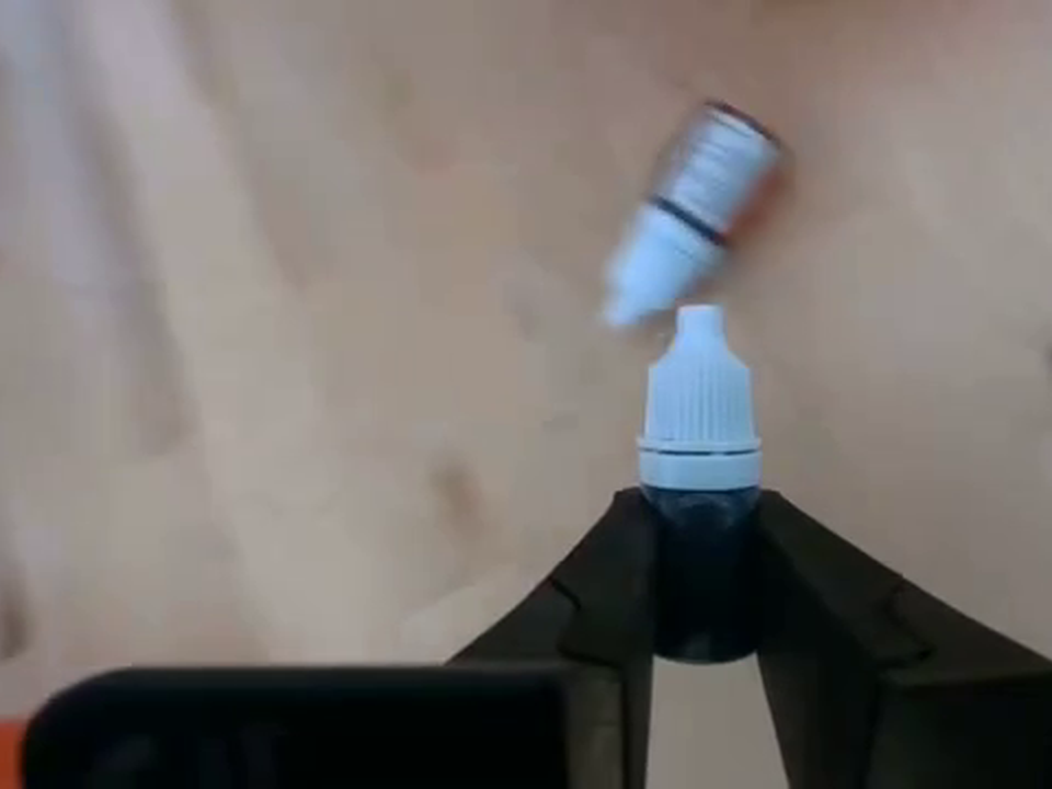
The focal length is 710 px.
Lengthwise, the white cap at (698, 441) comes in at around 0.03 meters.
